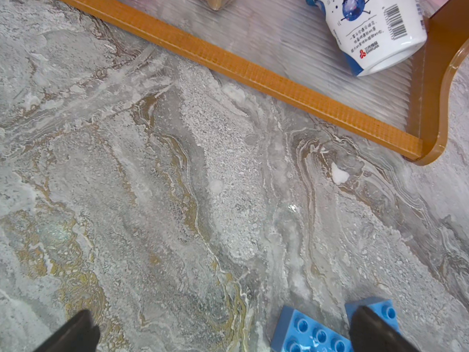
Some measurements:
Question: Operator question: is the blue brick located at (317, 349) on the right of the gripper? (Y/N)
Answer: Y

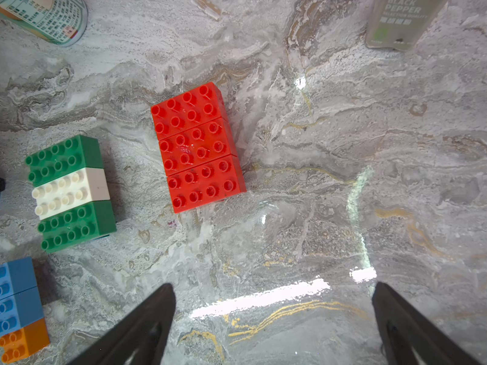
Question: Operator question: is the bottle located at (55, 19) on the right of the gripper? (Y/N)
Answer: N

